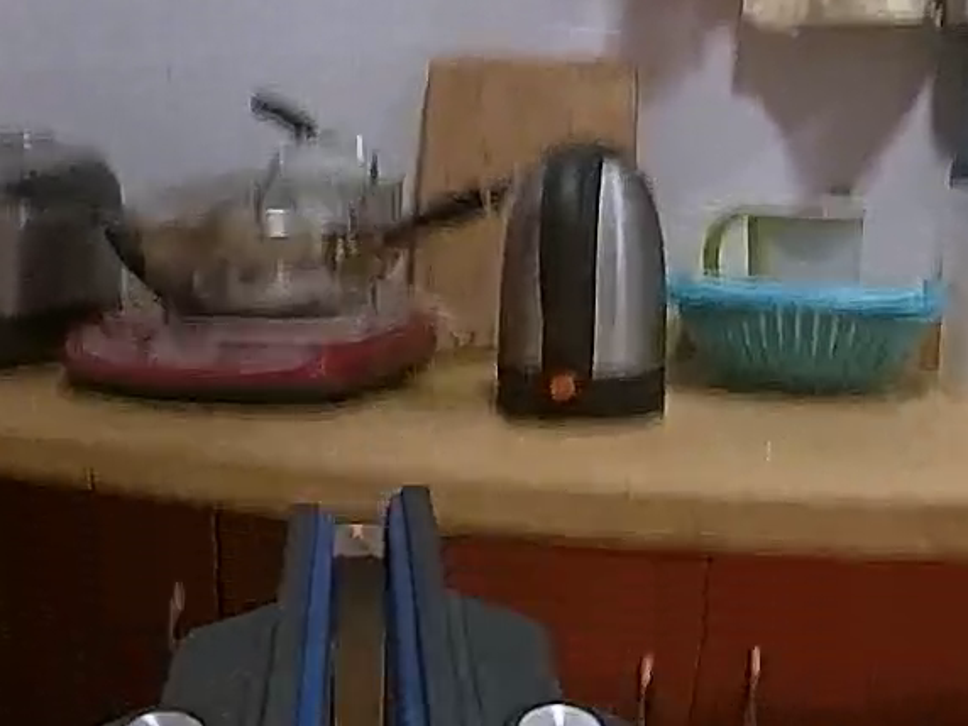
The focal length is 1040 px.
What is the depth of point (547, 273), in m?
0.815
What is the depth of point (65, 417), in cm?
86.6
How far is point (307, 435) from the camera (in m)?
0.799
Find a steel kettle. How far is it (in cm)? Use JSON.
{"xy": [579, 253], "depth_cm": 80.7}
